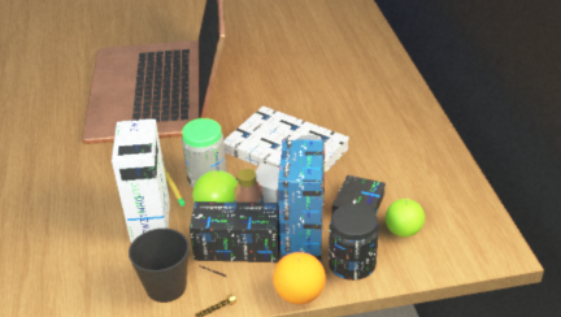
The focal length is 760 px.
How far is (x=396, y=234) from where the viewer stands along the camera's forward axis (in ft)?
4.016

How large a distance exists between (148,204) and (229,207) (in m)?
0.128

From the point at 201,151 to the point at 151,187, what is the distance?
13.7cm

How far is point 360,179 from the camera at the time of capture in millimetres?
1312

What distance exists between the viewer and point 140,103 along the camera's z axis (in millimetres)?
1540

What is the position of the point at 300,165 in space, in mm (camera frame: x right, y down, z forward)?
(29, 11, 1122)

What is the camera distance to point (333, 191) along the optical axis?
1332 mm

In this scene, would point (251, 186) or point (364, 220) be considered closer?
point (364, 220)

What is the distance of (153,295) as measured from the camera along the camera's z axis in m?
1.135

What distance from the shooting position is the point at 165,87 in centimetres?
158.1

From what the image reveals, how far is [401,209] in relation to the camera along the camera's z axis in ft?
3.969

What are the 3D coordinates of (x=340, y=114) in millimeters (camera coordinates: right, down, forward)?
(117, -84, 1507)

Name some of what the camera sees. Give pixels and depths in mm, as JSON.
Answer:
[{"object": "jar", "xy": [353, 242], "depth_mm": 1116}, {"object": "box", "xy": [235, 231], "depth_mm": 1165}]

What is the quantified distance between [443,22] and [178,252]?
2.937 ft

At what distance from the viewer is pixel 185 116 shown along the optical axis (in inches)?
59.05

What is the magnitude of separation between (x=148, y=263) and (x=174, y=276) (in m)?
0.080

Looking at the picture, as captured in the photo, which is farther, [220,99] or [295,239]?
[220,99]
